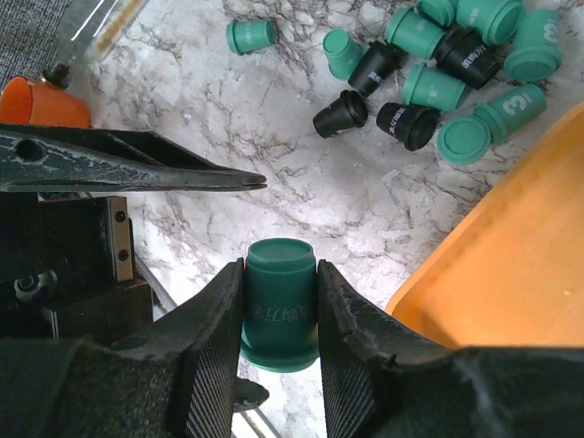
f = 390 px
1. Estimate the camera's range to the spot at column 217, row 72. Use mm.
447 millimeters
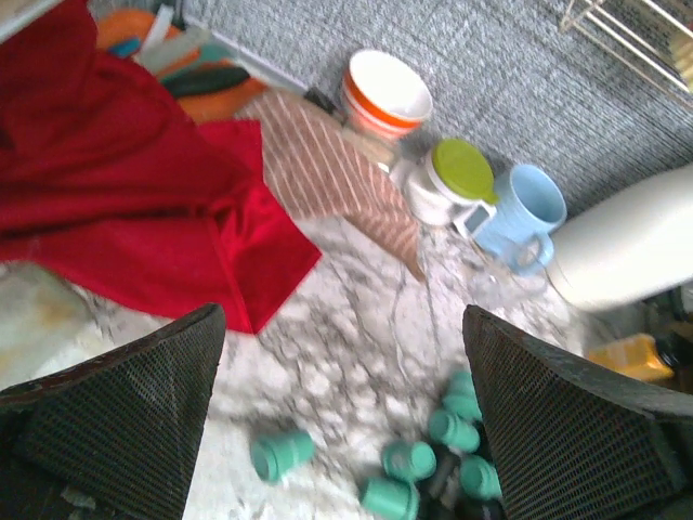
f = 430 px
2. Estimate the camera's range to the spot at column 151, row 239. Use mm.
330 millimeters
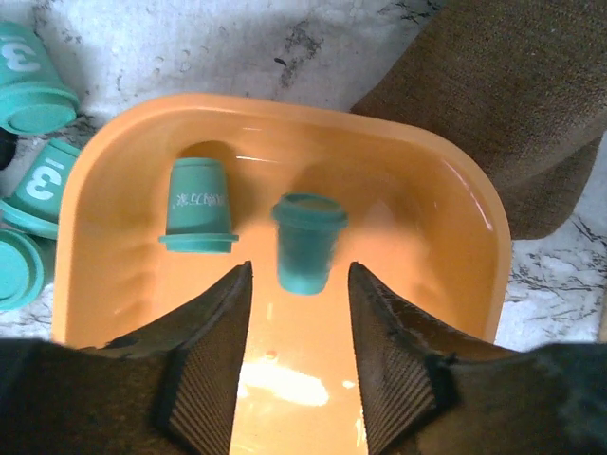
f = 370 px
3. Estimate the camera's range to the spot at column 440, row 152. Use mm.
129 millimeters
